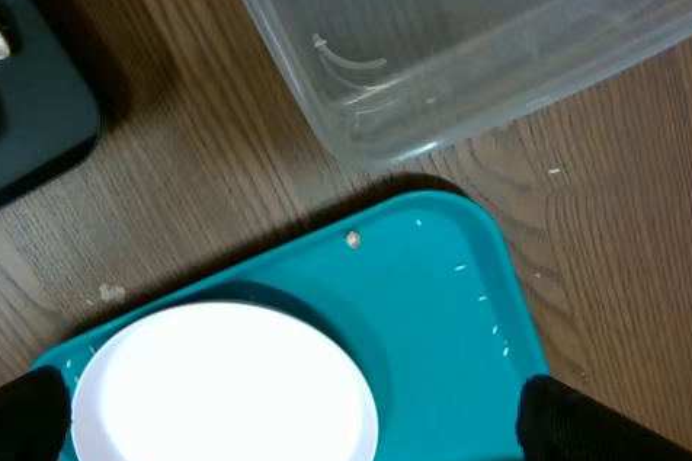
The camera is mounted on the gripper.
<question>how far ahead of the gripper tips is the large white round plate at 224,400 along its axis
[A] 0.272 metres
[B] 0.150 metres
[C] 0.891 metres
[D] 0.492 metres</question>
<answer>B</answer>
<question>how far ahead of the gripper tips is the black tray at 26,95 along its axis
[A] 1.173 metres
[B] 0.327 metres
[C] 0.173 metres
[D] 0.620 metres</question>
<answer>C</answer>
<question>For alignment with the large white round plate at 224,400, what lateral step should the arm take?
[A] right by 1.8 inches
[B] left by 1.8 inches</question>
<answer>B</answer>
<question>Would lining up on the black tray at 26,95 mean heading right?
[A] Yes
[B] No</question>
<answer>B</answer>
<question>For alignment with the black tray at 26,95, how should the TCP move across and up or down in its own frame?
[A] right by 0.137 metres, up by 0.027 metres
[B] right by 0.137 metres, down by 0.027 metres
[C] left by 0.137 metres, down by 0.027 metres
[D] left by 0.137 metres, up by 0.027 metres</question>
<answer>D</answer>
